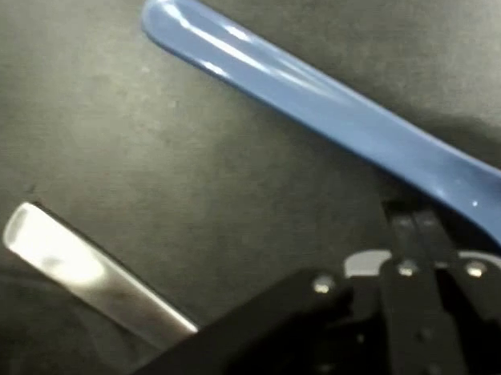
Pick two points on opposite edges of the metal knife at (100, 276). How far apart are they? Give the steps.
Actual size ≈ 1.8 cm
Edges: (83, 301), (113, 258)
Size in pixels = sqrt((113 - 83)^2 + (301 - 258)^2) = 52 px
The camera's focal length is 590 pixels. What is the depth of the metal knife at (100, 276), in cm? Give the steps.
Depth = focal length * actual size / size in pixels = 590 * 1.8 / 52 = 20.4 cm
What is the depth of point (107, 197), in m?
0.197
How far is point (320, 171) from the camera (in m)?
0.184
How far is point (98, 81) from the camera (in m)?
0.195
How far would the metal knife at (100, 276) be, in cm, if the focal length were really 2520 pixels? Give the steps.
Depth = focal length * actual size / size in pixels = 2520 * 1.8 / 52 = 87.2 cm
